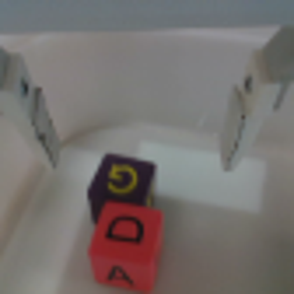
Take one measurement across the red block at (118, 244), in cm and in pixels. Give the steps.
Actual size ≈ 3.5 cm
Opposite edges: (94, 240), (159, 251)
Size in the image = √((159 - 94)² + (251 - 240)²) = 66 px
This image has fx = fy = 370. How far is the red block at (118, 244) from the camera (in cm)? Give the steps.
Depth = focal length · actual size / size in the image = 370 · 3.5 / 66 = 19.6 cm
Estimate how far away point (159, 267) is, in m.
0.224
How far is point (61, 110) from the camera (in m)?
0.279
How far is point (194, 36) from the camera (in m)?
0.254
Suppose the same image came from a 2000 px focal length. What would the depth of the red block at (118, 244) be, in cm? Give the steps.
Depth = focal length · actual size / size in the image = 2000 · 3.5 / 66 = 106.1 cm
